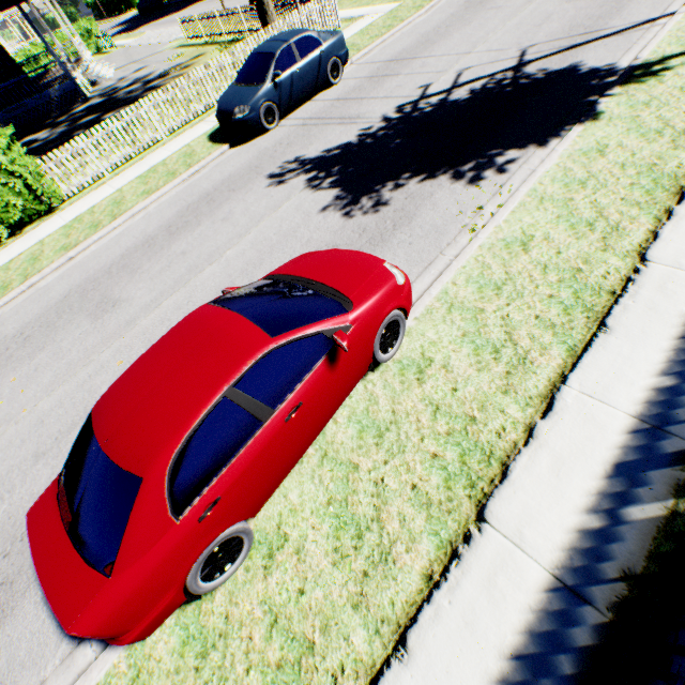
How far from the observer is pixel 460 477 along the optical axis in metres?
3.55

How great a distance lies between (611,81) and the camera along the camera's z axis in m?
7.40

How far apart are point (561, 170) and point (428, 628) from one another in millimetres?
6932

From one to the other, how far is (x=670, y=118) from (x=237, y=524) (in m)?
9.28

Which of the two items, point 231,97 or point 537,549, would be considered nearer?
point 537,549

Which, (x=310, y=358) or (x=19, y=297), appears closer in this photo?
(x=310, y=358)

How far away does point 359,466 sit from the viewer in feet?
12.8

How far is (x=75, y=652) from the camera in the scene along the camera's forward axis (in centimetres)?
363

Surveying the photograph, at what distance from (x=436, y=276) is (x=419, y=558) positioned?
3852 mm

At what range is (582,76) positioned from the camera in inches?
308

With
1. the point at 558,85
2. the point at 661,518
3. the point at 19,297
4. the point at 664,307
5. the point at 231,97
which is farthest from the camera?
the point at 231,97

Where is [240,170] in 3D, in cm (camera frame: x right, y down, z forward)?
(-286, -480, 957)

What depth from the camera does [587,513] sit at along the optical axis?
312 cm

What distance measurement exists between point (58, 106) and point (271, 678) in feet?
107

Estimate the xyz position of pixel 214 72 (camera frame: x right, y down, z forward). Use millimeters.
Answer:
(-4866, -10282, 13031)

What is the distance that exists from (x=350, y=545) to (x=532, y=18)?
1511 centimetres

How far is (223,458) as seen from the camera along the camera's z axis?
3061mm

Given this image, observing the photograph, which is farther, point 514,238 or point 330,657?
point 514,238

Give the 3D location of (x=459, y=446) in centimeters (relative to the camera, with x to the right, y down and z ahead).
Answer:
(128, 114, 373)

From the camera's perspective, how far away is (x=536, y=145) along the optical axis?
6762mm

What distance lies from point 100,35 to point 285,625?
48361 mm

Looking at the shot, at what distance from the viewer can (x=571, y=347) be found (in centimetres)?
406

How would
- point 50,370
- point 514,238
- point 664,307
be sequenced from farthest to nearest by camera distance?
point 50,370
point 514,238
point 664,307
